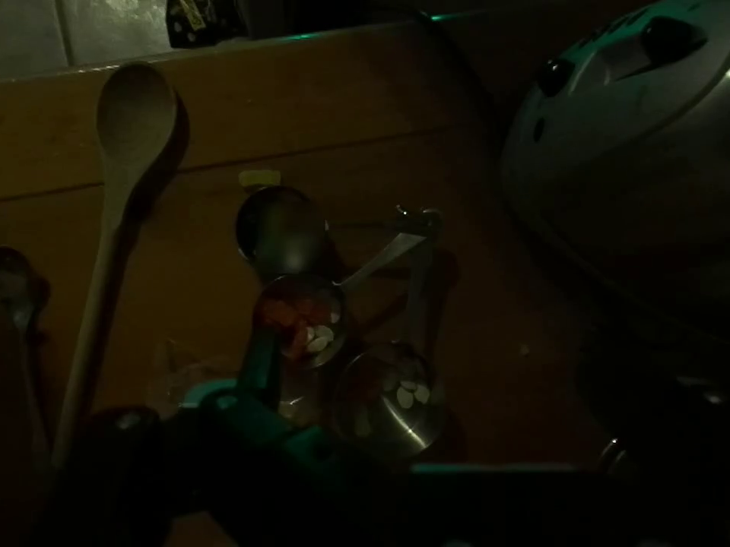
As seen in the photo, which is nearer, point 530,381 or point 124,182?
point 124,182

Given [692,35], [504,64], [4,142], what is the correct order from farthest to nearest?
1. [504,64]
2. [4,142]
3. [692,35]

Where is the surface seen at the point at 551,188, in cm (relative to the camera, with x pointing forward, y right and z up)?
(37.0, 12.0, 5.5)

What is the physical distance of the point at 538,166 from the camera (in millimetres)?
377

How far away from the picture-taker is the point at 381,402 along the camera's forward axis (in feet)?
1.419

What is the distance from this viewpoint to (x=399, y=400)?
0.435 m

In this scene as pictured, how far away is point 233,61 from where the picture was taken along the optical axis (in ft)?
1.330

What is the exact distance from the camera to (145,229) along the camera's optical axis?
0.403 m

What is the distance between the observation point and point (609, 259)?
1.291 feet

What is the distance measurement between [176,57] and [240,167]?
0.092 meters

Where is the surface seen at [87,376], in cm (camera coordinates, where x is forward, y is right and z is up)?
(40.2, -20.7, -7.7)

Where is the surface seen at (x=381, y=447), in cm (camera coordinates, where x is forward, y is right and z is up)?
(42.9, 1.2, -13.4)

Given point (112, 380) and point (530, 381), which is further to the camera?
point (530, 381)

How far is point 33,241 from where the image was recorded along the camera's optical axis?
390mm

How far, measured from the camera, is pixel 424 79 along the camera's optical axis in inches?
16.87

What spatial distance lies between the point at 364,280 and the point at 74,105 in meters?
0.247

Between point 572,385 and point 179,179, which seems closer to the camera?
point 179,179

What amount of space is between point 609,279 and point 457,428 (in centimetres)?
16.3

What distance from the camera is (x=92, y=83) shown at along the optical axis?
0.389 m

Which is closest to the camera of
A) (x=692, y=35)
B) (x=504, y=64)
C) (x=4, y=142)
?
(x=692, y=35)

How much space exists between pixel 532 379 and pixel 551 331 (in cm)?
4.2

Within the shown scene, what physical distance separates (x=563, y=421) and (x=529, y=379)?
0.047 meters

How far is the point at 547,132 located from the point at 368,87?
0.442 feet
